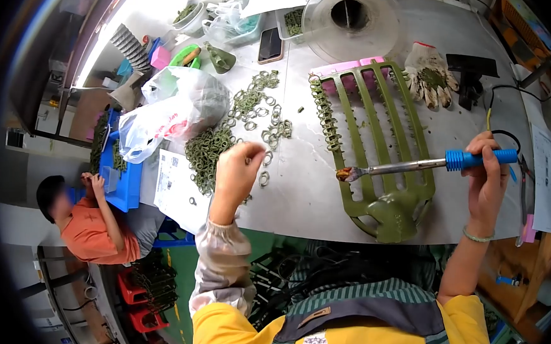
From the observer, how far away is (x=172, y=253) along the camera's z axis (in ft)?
5.529

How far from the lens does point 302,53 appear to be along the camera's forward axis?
0.461 metres

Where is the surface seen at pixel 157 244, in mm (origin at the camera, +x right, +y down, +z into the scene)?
(-837, 492, 1106)

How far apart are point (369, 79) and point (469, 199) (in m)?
0.313

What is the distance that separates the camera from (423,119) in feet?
1.068

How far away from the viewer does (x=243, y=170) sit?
0.318 metres

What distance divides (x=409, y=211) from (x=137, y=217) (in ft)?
4.092

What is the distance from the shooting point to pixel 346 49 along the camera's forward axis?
401 millimetres

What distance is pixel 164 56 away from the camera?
72.7 centimetres

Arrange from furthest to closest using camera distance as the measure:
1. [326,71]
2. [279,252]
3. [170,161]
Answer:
[279,252] → [170,161] → [326,71]

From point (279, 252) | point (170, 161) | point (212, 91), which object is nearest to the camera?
point (212, 91)

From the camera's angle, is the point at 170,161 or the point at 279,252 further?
the point at 279,252

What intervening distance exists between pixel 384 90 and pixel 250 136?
0.330 meters

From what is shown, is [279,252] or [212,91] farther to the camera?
[279,252]

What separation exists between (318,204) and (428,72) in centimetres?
42.2

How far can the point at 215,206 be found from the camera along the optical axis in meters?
0.304

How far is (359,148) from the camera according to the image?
1.053 ft

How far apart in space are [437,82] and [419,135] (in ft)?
0.637

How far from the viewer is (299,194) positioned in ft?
1.371

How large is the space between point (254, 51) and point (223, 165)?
0.429m

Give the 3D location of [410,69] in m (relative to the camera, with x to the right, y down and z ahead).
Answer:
(0.313, -0.250, 0.331)

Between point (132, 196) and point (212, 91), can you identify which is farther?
point (132, 196)

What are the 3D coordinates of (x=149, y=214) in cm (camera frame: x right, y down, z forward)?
(-74.6, 23.9, 95.3)
